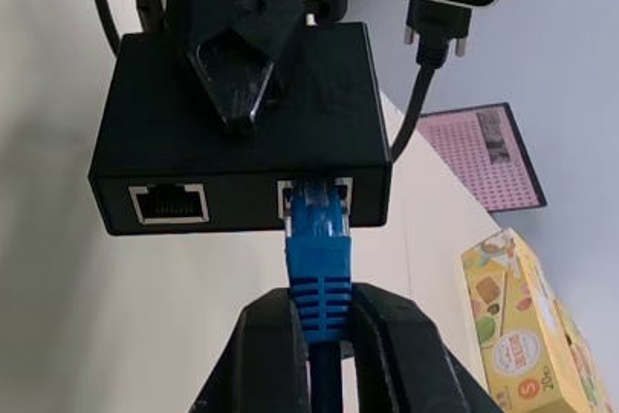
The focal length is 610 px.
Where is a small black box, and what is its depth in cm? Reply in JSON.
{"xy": [168, 173], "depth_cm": 11.2}
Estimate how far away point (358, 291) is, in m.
0.097
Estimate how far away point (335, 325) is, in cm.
9.6
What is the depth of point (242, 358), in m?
0.075
